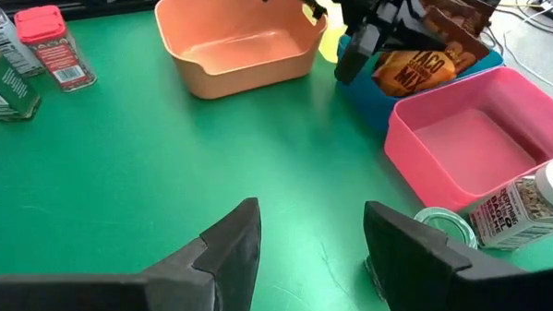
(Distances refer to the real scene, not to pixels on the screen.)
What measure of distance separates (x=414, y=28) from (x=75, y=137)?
1.324ft

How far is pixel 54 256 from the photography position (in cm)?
28.9

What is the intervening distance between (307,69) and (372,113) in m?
0.11

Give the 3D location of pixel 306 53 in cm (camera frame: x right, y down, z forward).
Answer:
(3.9, -13.2, 39.3)

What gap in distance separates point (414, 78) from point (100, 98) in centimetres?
40.3

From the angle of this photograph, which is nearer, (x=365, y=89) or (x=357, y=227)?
(x=357, y=227)

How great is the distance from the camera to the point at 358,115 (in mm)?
401

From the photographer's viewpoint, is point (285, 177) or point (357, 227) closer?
point (357, 227)

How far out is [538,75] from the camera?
1.78 m

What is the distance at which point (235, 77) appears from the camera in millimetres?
381

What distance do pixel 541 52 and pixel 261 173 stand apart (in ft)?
8.09

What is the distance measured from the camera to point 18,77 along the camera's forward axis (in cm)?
37.0

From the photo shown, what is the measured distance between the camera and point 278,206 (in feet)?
1.06

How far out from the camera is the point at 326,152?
365 millimetres

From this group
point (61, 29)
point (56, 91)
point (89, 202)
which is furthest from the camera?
point (56, 91)

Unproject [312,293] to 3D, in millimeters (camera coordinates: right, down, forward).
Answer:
(33, 127, 273)

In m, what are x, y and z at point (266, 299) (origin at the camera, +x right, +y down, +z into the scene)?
(-0.009, 0.130, 0.270)

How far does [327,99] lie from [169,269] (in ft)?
1.25

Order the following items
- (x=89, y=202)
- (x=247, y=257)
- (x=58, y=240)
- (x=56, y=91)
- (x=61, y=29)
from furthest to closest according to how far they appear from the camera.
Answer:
(x=56, y=91) > (x=61, y=29) > (x=89, y=202) > (x=58, y=240) > (x=247, y=257)

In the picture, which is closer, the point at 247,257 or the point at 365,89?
the point at 247,257

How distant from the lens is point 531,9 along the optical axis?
2.22 meters

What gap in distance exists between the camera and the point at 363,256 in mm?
294

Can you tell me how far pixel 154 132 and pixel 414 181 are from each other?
0.31 meters
